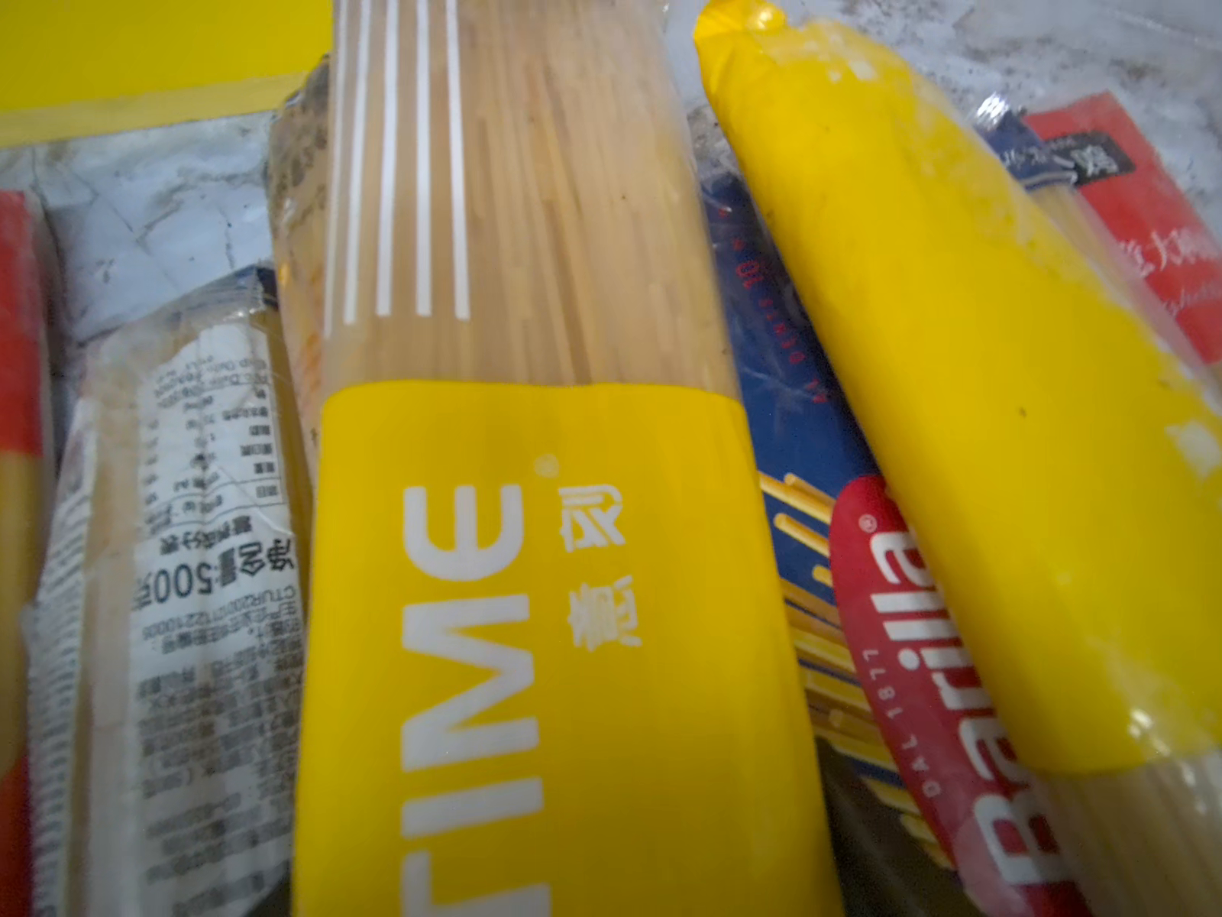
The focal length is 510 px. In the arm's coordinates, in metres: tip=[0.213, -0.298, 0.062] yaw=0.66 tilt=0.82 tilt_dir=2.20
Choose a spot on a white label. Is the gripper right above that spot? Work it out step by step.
White label: pixel (202, 556)
Spot straight below the gripper: (618, 778)
Gap right in the image: about -0.099 m
Gap up in the image: about 0.044 m
Image right, in the arm's axes = (cos(yaw), sin(yaw)) = (cos(0.66), sin(0.66)) = (0.790, 0.613)
Image up, in the arm's axes = (-sin(yaw), cos(yaw)) = (-0.613, 0.790)
Move = gap right * image right + gap up * image up = -0.099 * (0.790, 0.613) + 0.044 * (-0.613, 0.790) = (-0.105, -0.026) m
New position = tip + move = (0.213, -0.298) + (-0.105, -0.026) = (0.108, -0.324) m
Distance to move = sqrt((-0.105)^2 + (-0.026)^2) = 0.108 m
Lined up (within 0.02 m)? 0.108 >= 0.02, so no
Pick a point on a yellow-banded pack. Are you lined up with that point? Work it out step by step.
Yellow-banded pack: pixel (534, 594)
Spot straight below the gripper: (618, 778)
Gap right in the image: about -0.012 m
Gap up in the image: about 0.026 m
Image right, in the arm's axes = (cos(yaw), sin(yaw)) = (cos(0.66), sin(0.66)) = (0.790, 0.613)
Image up, in the arm's axes = (-sin(yaw), cos(yaw)) = (-0.613, 0.790)
Move = gap right * image right + gap up * image up = -0.012 * (0.790, 0.613) + 0.026 * (-0.613, 0.790) = (-0.025, 0.013) m
New position = tip + move = (0.213, -0.298) + (-0.025, 0.013) = (0.188, -0.285) m
Distance to move = sqrt((-0.025)^2 + 0.013^2) = 0.028 m
Lined up (within 0.02 m)? 0.028 >= 0.02, so no
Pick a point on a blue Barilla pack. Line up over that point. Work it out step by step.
Blue Barilla pack: pixel (890, 635)
Spot straight below the gripper: (618, 778)
Gap right in the image: about 0.051 m
Gap up in the image: about 0.023 m
Image right, in the arm's axes = (cos(yaw), sin(yaw)) = (cos(0.66), sin(0.66)) = (0.790, 0.613)
Image up, in the arm's axes = (-sin(yaw), cos(yaw)) = (-0.613, 0.790)
Move = gap right * image right + gap up * image up = 0.051 * (0.790, 0.613) + 0.023 * (-0.613, 0.790) = (0.026, 0.049) m
New position = tip + move = (0.213, -0.298) + (0.026, 0.049) = (0.239, -0.249) m
Distance to move = sqrt(0.026^2 + 0.049^2) = 0.055 m
Lined up already (within 0.02 m)? 0.055 >= 0.02, so no
